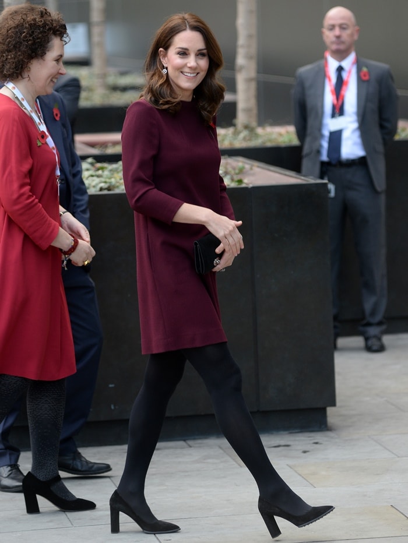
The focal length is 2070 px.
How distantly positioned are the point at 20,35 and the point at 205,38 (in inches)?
29.1

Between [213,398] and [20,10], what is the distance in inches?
68.3

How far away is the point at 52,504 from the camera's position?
8906 millimetres

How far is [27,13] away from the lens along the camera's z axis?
8.14 meters

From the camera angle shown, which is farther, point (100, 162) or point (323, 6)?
point (323, 6)

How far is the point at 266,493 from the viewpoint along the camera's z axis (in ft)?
25.1

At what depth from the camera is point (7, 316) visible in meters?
8.02

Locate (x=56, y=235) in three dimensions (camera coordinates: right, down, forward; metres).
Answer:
(-0.57, -0.14, 8.02)

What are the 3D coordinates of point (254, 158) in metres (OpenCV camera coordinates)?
(0.40, -0.90, 16.47)

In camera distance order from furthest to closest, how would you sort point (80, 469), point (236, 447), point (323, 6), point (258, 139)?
1. point (323, 6)
2. point (258, 139)
3. point (80, 469)
4. point (236, 447)

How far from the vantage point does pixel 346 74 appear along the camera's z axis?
598 inches

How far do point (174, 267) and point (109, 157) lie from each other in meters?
7.81

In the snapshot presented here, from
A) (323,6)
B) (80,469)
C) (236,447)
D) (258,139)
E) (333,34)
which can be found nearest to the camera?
(236,447)

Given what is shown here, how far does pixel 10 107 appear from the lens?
7.91 m

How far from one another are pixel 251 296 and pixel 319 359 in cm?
52

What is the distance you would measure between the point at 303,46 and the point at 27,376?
1673 centimetres

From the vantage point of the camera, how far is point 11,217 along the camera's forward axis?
26.0 feet

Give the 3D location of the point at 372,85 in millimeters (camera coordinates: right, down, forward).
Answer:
(1225, -1357, 15086)

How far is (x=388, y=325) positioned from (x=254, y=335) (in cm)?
528

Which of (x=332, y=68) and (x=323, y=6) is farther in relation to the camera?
(x=323, y=6)

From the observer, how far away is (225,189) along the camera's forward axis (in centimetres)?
845

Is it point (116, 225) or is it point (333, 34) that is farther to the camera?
point (333, 34)

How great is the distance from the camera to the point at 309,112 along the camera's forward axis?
50.2 ft
